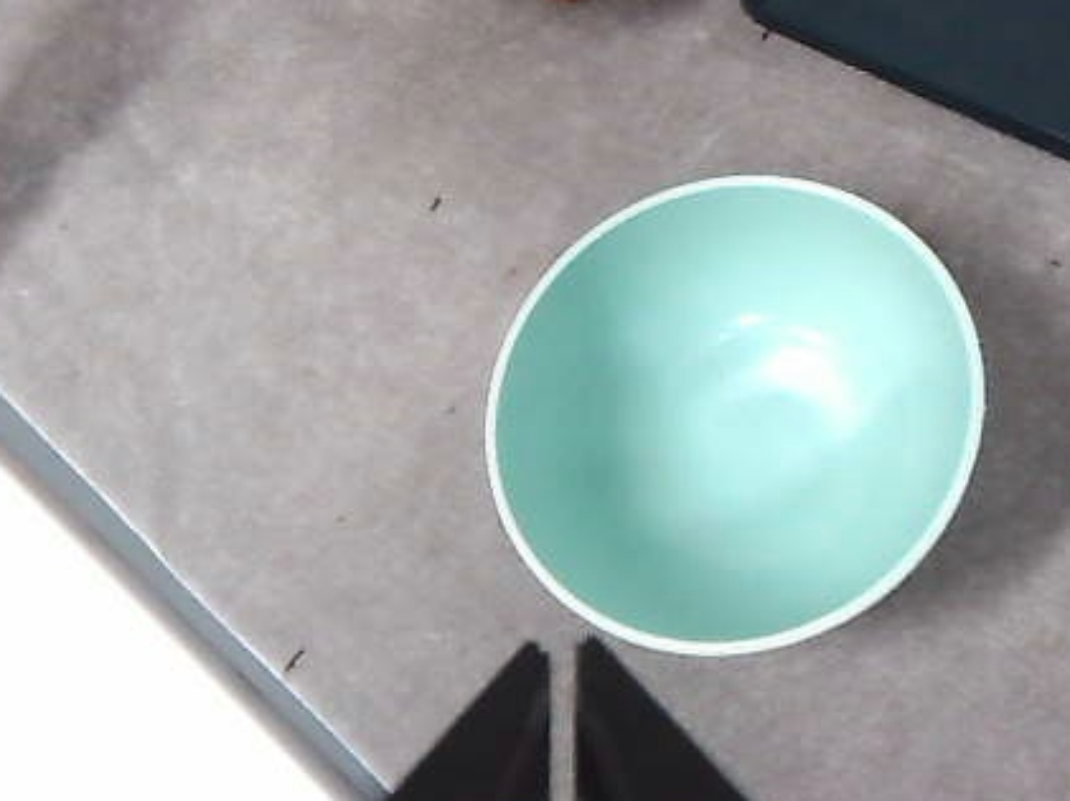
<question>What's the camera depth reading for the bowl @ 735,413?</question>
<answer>0.33m.</answer>
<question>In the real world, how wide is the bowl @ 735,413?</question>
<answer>0.12m.</answer>
